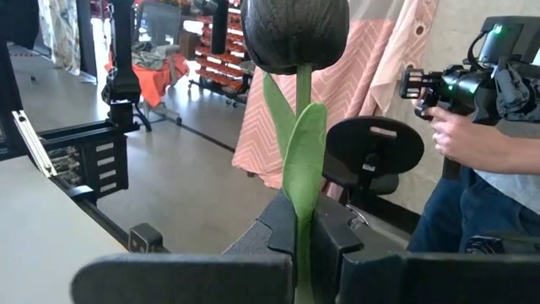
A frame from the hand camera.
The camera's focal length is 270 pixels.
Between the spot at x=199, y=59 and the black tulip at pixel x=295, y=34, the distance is 13.8 ft.
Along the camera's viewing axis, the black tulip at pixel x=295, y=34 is 0.3 ft out.
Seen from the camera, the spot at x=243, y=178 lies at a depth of 7.5 ft.
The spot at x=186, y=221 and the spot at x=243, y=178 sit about 2.2 ft from each other.
